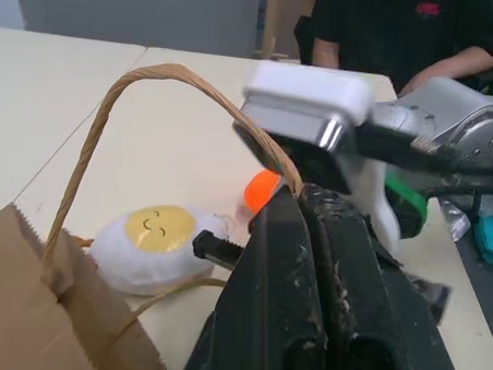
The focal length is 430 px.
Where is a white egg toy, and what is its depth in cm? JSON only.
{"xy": [143, 255], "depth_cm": 27.8}
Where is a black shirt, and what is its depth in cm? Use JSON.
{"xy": [403, 4], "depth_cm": 101.0}
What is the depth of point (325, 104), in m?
0.14
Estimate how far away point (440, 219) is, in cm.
39.4
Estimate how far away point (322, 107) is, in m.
0.14
